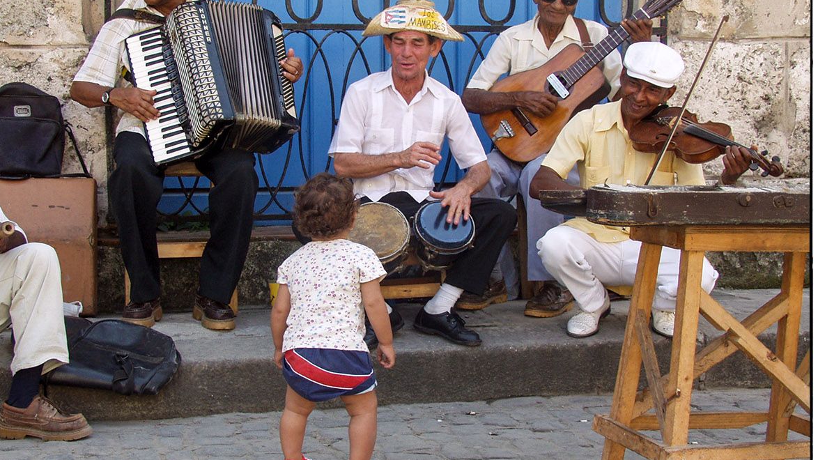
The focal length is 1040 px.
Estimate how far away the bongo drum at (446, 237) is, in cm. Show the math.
Edge pixels: (437, 200), (437, 270)
True size ≈ 28.2 cm
Size in the image = 270 - 200 = 70 px
Depth = focal length * true size / size in the image = 1040 * 28.2 / 70 = 419.0 cm
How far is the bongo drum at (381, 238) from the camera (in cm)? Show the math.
Edge pixels: (357, 210), (407, 255)
True size ≈ 26.5 cm
Size in the image = sqrt((407 - 357)^2 + (255 - 210)^2) = 67 px
Depth = focal length * true size / size in the image = 1040 * 26.5 / 67 = 411.3 cm
